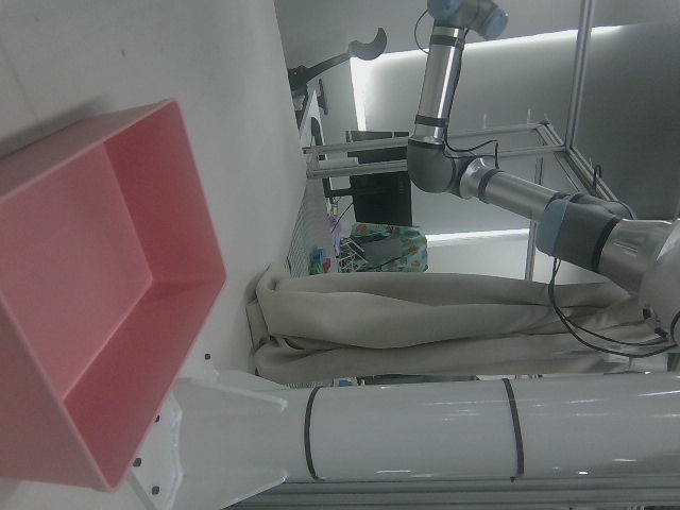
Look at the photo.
pixel (628, 377) range from camera: 25 inches
farther object (pixel (532, 344) | pixel (10, 131)): pixel (532, 344)
measured depth of pixel (558, 367): 40 inches
pixel (616, 292) observed depth: 40 inches
further back: pixel (455, 475) or pixel (446, 152): pixel (446, 152)
